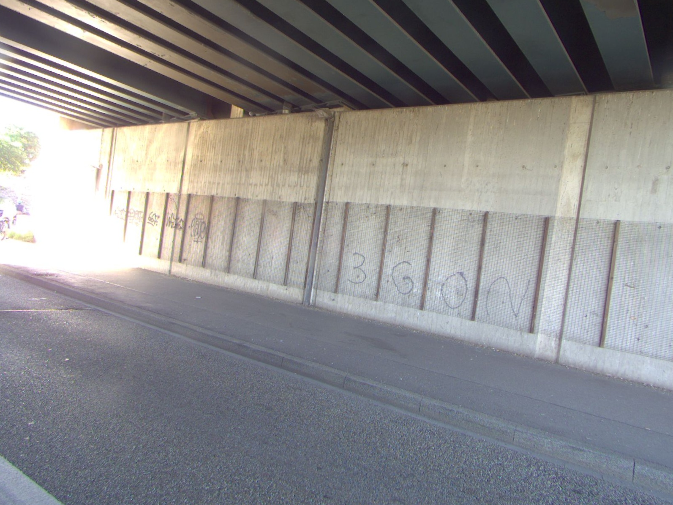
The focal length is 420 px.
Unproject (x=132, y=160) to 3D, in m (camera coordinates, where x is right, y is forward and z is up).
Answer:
(-6.95, 14.80, 3.01)

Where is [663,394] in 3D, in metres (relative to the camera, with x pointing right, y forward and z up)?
(4.73, 5.69, -1.97)

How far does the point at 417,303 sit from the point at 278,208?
438 cm

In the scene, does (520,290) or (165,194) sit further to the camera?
(165,194)

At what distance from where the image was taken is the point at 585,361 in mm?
6616

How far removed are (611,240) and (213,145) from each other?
10.3 m

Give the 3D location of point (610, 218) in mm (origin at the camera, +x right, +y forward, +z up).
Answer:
(4491, 6569, 538)

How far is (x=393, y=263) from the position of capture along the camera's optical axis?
8.77 meters

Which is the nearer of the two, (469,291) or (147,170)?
(469,291)

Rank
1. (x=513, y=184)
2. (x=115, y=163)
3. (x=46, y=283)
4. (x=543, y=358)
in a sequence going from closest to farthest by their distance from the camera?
(x=543, y=358) < (x=513, y=184) < (x=46, y=283) < (x=115, y=163)

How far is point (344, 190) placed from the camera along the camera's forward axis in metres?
9.62

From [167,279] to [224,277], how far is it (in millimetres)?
1816

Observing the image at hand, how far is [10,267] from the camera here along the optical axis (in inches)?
441

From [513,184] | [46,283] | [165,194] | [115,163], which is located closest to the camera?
[513,184]

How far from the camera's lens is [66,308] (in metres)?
7.76

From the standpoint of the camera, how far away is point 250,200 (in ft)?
37.4

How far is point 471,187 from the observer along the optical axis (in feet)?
26.0

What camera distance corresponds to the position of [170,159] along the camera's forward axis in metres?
13.5

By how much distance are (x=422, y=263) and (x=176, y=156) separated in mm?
8876

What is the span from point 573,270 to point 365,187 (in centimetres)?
450

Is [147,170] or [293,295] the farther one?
[147,170]

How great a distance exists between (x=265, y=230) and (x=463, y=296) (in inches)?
214

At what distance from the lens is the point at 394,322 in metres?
8.65
